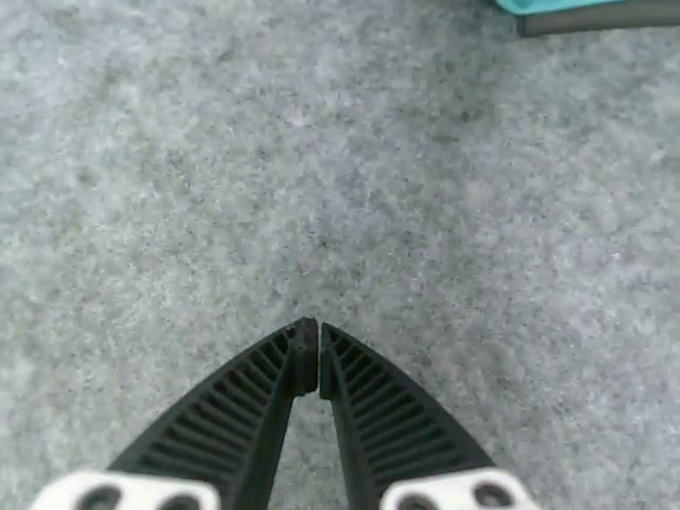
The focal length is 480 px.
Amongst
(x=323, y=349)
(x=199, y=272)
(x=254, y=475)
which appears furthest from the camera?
(x=199, y=272)

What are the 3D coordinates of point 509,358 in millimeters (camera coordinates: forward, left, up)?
(136, -45, -29)

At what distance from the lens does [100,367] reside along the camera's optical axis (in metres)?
0.138

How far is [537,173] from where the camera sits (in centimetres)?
14.2

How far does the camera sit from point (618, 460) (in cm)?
13.3

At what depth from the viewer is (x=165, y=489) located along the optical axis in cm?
7.1

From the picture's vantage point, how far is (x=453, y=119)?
0.470 feet

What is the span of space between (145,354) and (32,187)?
6.1 cm

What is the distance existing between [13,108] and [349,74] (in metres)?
0.103

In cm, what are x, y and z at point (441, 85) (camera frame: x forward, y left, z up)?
(14.4, -2.7, 5.1)

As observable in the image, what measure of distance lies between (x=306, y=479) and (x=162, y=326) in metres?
0.060

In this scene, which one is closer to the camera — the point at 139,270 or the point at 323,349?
the point at 323,349

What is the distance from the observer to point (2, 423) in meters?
0.136

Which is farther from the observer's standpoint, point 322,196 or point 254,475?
point 322,196

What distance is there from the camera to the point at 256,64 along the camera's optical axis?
0.146 metres

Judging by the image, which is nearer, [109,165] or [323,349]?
[323,349]

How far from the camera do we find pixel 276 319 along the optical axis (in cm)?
13.8

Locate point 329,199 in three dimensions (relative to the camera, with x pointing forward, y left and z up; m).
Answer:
(0.142, 0.006, 0.017)

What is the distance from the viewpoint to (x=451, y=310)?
0.138m

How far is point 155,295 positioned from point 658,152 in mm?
153

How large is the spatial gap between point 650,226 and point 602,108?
0.038 metres

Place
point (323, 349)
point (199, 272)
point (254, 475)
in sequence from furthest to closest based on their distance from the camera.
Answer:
point (199, 272)
point (323, 349)
point (254, 475)

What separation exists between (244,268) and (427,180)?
2.35 inches
